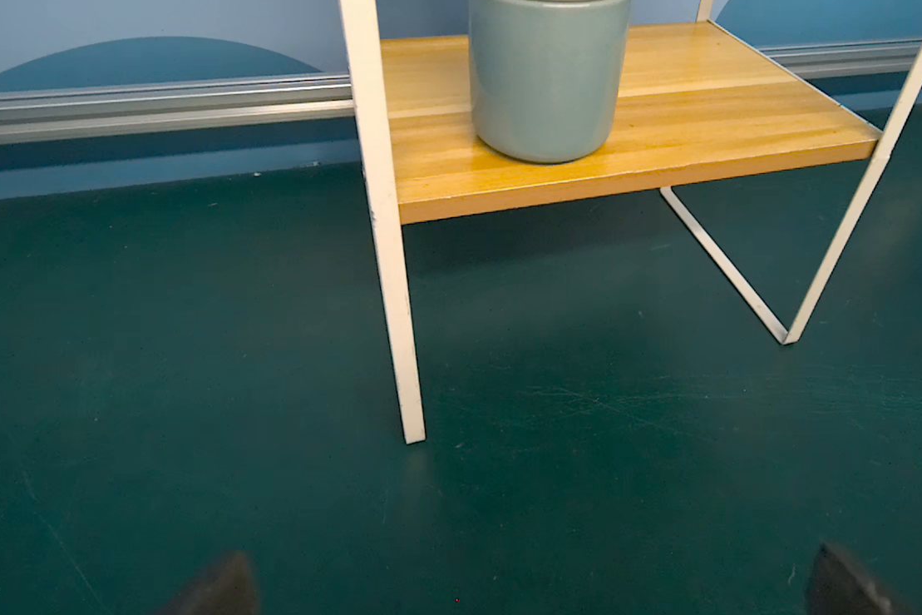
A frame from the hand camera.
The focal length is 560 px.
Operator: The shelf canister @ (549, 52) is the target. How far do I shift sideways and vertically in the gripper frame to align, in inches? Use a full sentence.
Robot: The alignment correction needed for the shelf canister @ (549, 52) in the gripper's frame is 0.3 in right and 1.9 in up.
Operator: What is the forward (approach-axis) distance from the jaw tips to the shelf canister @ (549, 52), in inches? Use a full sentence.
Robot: The gripper's remaining advance to be level with the shelf canister @ (549, 52) is 7.0 in.
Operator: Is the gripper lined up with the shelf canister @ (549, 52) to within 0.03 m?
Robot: No.
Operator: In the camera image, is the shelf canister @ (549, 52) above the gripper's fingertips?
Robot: Yes.
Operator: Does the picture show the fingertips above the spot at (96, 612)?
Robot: Yes.
